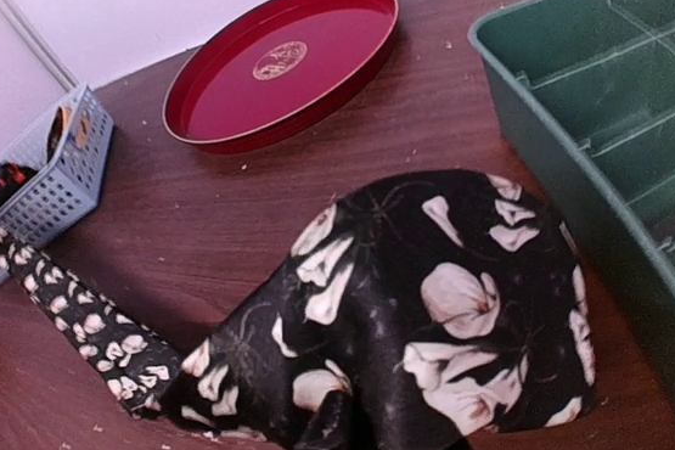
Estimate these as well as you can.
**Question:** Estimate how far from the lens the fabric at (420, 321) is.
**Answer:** 7.3cm

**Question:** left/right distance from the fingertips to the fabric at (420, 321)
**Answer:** right by 0.7cm

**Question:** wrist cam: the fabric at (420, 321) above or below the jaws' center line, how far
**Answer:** up by 3.5cm

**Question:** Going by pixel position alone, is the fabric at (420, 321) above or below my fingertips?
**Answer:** above

